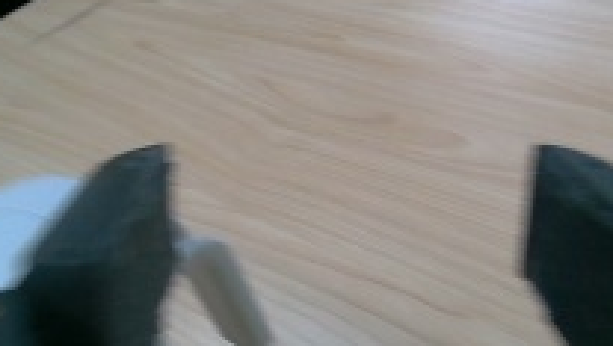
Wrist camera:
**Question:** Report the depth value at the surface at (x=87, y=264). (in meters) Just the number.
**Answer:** 0.069

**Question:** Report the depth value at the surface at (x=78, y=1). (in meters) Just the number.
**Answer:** 0.552

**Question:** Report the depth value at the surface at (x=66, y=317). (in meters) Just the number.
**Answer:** 0.070

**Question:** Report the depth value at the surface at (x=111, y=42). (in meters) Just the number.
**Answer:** 0.485

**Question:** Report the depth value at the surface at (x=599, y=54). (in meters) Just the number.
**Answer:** 0.357

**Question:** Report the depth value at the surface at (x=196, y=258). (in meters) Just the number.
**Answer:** 0.201

